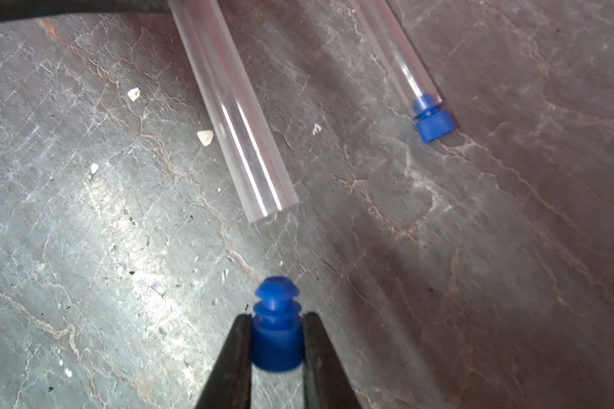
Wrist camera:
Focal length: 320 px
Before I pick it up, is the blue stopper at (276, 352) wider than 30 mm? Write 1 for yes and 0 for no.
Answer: 0
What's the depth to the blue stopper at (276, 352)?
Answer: 88 mm
